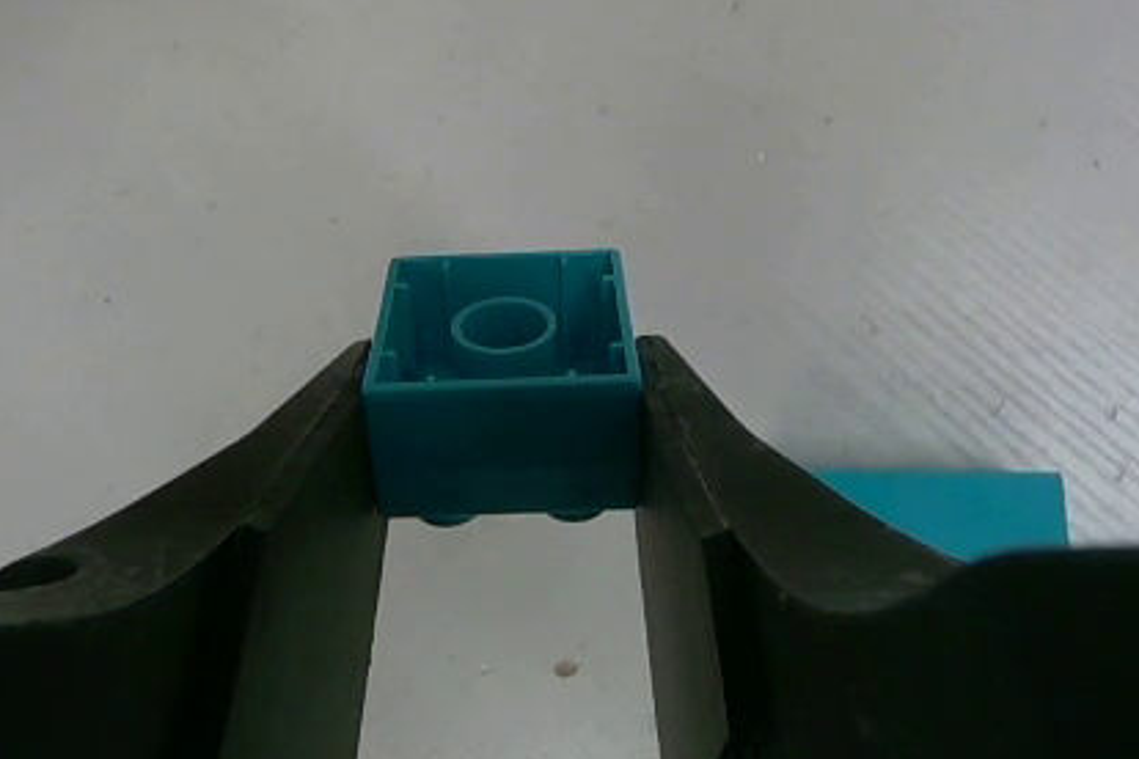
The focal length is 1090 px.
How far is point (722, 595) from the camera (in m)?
0.07
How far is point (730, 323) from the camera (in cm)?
27.2
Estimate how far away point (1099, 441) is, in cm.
25.0
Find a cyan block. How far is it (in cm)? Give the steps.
Location: (502, 378)
Endpoints: (364, 389), (639, 383)
Size in pixels = sqrt((639 - 364)**2 + (389 - 383)**2) = 275 px
Physical size ~ 3.1 cm
Distance from the camera = focal length * physical size / size in pixels = 1090 * 3.1 / 275 = 12.3 cm
